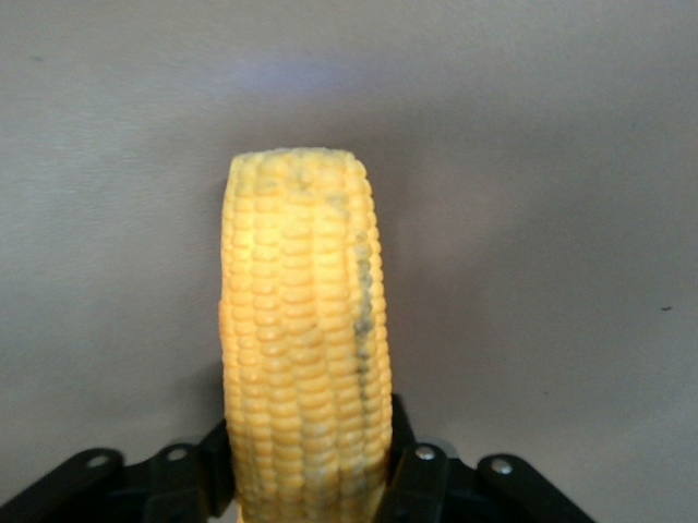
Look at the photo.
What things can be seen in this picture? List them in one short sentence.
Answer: A yellow corn cob, two black gripper fingers and a plain grey surface are in view.
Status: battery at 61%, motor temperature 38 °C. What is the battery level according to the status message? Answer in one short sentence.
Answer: The battery level is 61%.
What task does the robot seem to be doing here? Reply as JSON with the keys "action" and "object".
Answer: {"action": "grasping", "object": "corn cob"}
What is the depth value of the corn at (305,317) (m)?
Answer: Approx. 0.11 m
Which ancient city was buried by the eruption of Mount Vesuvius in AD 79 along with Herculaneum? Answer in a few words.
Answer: Pompeii
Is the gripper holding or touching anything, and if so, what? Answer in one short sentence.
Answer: The gripper has a piece of yellow corn on the cob between its black fingers.
